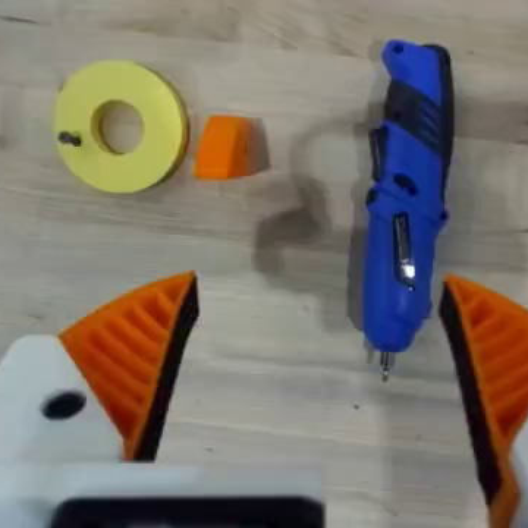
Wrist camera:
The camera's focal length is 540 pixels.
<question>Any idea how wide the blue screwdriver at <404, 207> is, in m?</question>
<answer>approx. 0.053 m</answer>
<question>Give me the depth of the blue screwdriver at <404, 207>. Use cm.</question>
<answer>approx. 34.8 cm</answer>
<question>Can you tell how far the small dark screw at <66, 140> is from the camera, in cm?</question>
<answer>approx. 36.2 cm</answer>
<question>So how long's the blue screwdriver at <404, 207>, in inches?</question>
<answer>approx. 7.9 in</answer>
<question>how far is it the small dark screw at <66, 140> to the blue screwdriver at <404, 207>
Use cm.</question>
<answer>approx. 23.0 cm</answer>
